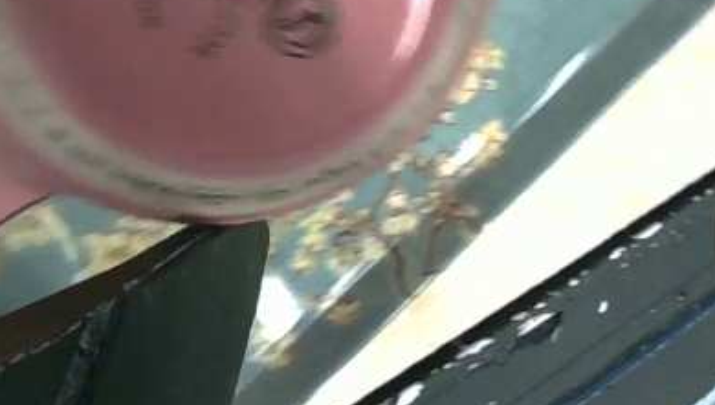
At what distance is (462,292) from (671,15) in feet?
0.44

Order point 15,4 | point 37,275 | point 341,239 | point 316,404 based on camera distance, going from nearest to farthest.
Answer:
1. point 15,4
2. point 37,275
3. point 341,239
4. point 316,404

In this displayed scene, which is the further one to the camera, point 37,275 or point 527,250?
point 527,250

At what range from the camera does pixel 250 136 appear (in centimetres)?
12.2

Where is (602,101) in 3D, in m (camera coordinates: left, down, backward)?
(-0.091, -0.037, -0.283)

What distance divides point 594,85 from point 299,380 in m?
0.15

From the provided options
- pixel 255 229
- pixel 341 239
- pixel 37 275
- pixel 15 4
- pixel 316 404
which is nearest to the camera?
pixel 15 4

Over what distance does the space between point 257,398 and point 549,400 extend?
13.9 centimetres

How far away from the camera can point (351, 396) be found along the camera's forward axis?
0.32m

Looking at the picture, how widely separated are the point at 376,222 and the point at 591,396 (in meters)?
0.15

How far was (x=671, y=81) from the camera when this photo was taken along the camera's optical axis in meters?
0.31

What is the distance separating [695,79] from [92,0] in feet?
0.89

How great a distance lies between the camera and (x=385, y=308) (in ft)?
0.94

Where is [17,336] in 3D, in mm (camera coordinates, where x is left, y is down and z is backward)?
(36, 14, -93)

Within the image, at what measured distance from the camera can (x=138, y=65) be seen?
4.57 inches

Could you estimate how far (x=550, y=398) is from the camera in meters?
0.36

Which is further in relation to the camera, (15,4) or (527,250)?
(527,250)

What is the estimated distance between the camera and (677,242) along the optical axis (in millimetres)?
350

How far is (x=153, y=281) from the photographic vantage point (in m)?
0.11

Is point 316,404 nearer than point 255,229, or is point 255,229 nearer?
point 255,229

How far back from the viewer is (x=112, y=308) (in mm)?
100

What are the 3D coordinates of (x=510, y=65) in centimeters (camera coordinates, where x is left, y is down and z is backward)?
(-5.4, -4.9, -27.5)
